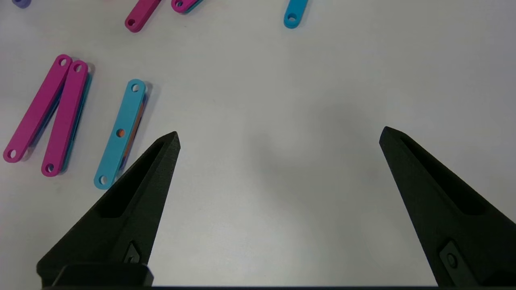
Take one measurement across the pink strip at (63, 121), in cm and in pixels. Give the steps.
Physical size ≈ 12.8 cm
Edge pixels: (49, 176), (81, 60)
Size in pixels = sqrt((81 - 49)^2 + (176 - 60)^2) = 120 px
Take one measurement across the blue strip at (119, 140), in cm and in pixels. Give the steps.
Physical size ≈ 11.7 cm
Edge pixels: (102, 189), (141, 80)
Size in pixels = sqrt((141 - 102)^2 + (189 - 80)^2) = 116 px
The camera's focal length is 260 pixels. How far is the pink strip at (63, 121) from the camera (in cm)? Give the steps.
Distance = focal length * physical size / size in pixels = 260 * 12.8 / 120 = 27.7 cm
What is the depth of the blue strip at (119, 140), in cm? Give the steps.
Distance = focal length * physical size / size in pixels = 260 * 11.7 / 116 = 26.2 cm
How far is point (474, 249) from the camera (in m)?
0.068
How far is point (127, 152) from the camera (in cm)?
27.5
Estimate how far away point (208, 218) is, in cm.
25.5
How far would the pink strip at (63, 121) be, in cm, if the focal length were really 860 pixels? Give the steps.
Distance = focal length * physical size / size in pixels = 860 * 12.8 / 120 = 91.7 cm
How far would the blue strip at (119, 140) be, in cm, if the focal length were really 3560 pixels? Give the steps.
Distance = focal length * physical size / size in pixels = 3560 * 11.7 / 116 = 359.1 cm
